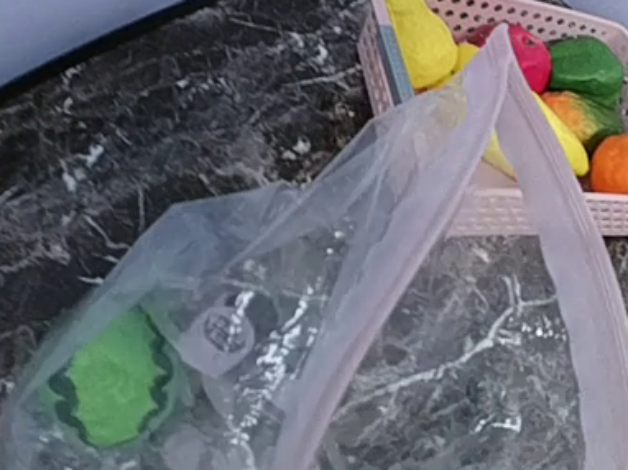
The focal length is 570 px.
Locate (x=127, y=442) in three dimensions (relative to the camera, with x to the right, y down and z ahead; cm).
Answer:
(-11.2, 12.7, 31.4)

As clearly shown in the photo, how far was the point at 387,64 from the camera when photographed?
1.253 ft

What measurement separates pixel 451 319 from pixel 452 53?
0.695ft

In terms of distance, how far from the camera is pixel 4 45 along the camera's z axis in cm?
38.8

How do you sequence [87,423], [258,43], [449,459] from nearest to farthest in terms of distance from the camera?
[87,423] → [449,459] → [258,43]

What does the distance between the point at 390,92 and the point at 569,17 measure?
23.9 cm

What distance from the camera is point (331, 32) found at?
1.639ft

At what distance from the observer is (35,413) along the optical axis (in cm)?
29.6

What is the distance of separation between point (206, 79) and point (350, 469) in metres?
0.319

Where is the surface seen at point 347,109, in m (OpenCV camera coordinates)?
(0.029, -0.104, 0.461)

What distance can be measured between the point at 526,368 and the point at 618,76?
290 mm

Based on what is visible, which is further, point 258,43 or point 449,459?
point 258,43

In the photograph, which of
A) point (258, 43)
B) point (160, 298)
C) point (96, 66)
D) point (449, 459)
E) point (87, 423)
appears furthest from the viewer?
point (258, 43)

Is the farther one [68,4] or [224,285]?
[68,4]

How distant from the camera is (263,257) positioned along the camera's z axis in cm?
39.2

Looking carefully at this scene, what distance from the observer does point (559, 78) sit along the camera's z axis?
18.97 inches

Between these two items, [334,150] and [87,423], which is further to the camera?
[334,150]

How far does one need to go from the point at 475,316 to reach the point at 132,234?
27.2 centimetres

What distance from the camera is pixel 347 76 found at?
47.8 centimetres

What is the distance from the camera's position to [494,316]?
17.60 inches

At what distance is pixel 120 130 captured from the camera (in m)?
0.404

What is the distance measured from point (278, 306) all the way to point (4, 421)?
0.651ft

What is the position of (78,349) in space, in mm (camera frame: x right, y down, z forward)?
(-143, 70, 318)
